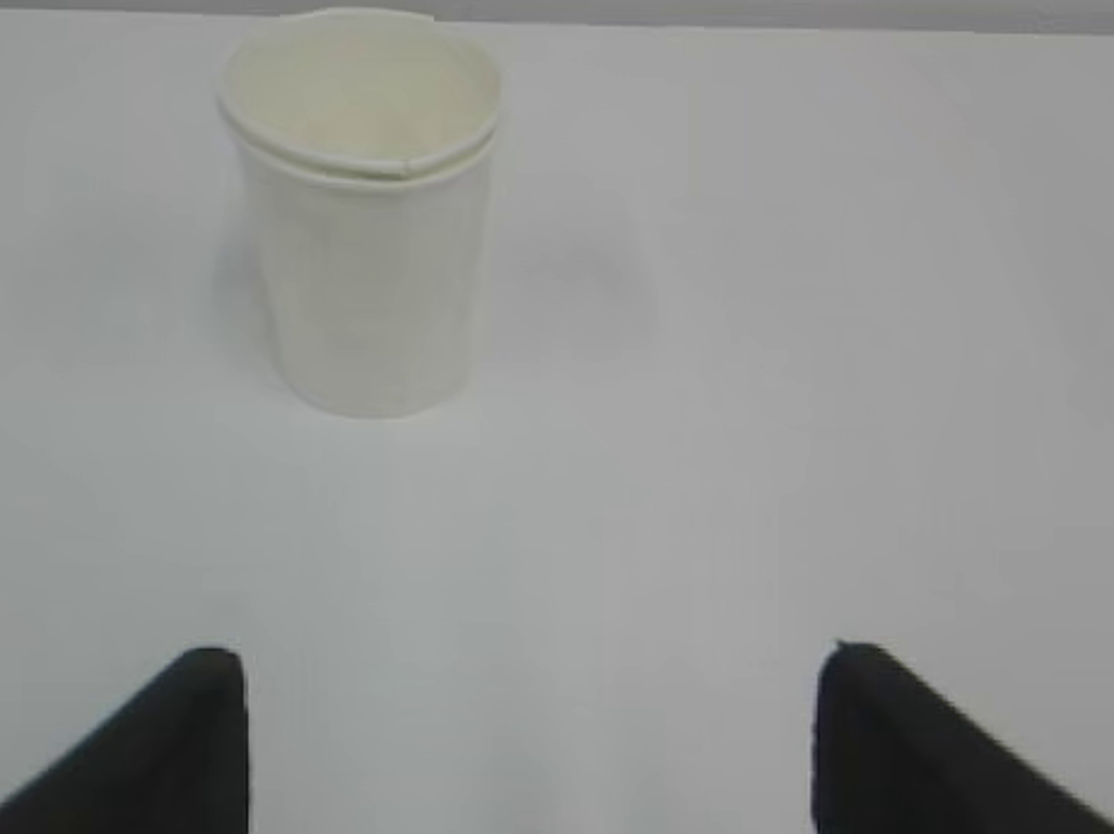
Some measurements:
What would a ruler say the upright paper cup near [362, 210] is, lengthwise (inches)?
4.1
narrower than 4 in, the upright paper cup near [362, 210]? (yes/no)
yes
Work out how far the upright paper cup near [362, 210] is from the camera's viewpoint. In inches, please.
10.5
